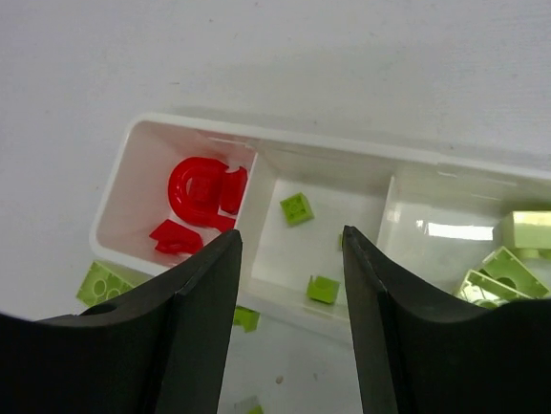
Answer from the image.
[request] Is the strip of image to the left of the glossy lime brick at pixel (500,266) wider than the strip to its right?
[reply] Yes
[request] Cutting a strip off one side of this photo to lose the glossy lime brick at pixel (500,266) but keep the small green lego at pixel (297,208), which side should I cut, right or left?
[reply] Right
